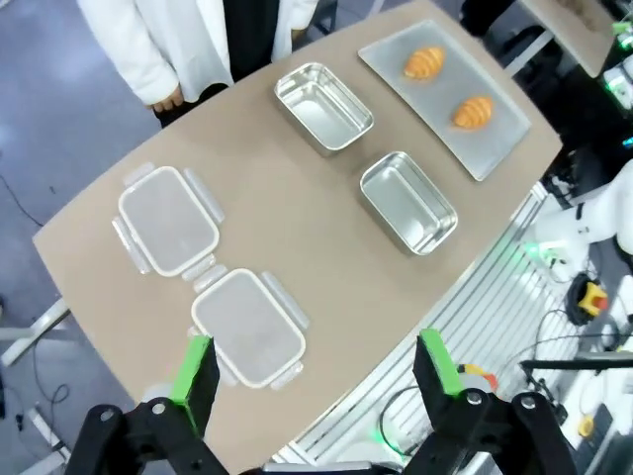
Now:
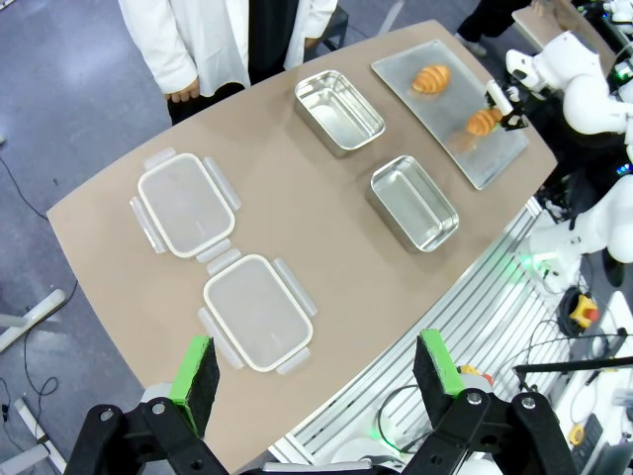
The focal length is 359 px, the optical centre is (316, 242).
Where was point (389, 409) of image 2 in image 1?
[391, 411]
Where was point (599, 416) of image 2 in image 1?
[610, 405]
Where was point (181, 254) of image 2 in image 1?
[166, 273]
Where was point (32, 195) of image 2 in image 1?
[30, 205]
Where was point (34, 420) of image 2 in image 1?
[48, 427]
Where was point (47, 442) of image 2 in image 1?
[63, 449]
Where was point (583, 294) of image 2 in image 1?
[591, 281]
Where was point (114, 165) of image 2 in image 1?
[94, 184]
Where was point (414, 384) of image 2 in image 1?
[416, 385]
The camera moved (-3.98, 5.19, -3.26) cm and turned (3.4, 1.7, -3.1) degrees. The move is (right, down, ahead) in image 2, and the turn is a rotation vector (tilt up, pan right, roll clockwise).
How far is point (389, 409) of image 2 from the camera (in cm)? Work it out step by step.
In image 1: (391, 411)
Lens distortion: too large to triangulate
Depth ≈ 74.1 cm
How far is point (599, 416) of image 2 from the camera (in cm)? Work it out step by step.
In image 1: (610, 405)
Lens distortion: too large to triangulate
Depth ≈ 80.8 cm
